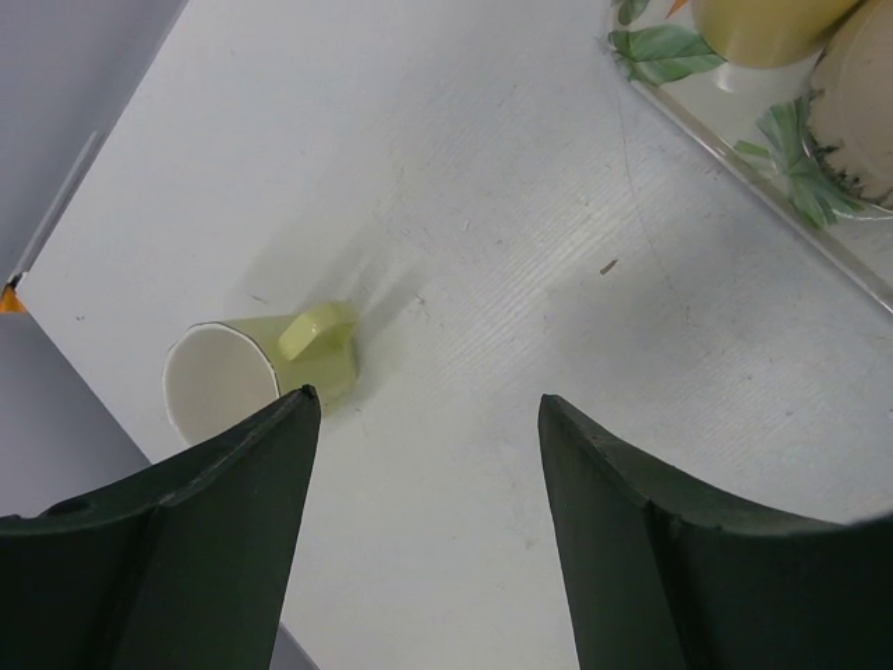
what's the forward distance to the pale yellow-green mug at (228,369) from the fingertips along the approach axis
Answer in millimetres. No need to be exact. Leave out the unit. 109
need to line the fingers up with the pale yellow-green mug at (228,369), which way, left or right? left
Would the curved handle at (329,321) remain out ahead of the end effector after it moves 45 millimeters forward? Yes
